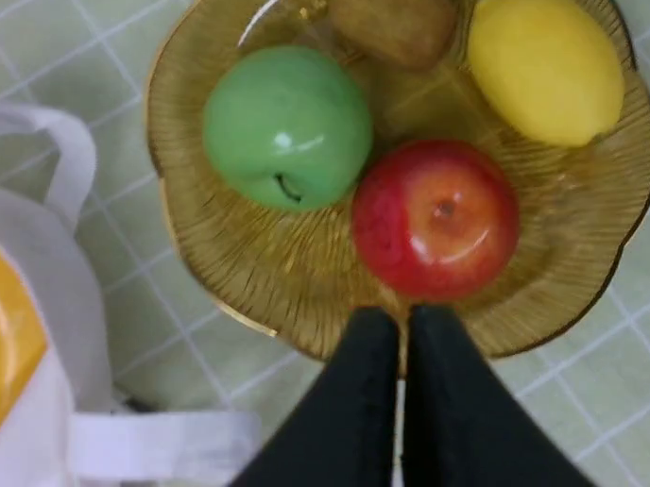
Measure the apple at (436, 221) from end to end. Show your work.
True span ≈ 7.3 cm
Edge pixels: (377, 162), (493, 277)
Span in pixels = √((493 − 377)² + (277 − 162)²) = 163 px
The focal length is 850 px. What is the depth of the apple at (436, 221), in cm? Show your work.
Distance = focal length × true span / span in pixels = 850 × 7.3 / 163 = 38.1 cm
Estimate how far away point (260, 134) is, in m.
0.37
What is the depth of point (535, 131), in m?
0.41
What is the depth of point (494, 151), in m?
0.45
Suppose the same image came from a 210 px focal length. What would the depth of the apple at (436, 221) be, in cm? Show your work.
Distance = focal length × true span / span in pixels = 210 × 7.3 / 163 = 9.4 cm
